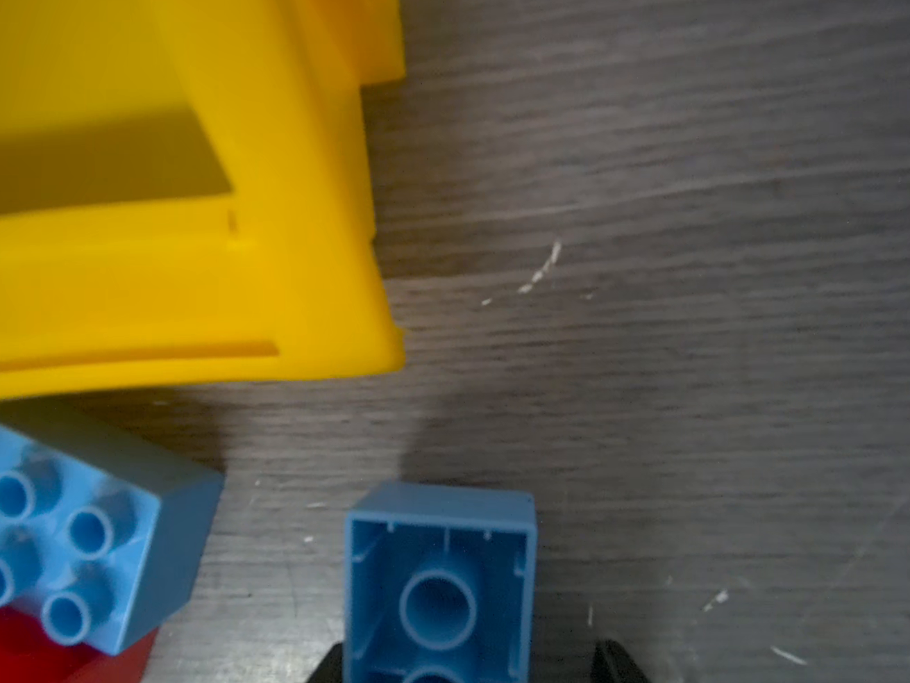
(1) If the blue lego at (14, 497) were pushed a little toward the left edge of the frame, would it get farther from the centre?
Solution: yes
(2) Is the strip of image to the left of the blue lego at (14, 497) narrower than the strip to its right?
Solution: yes
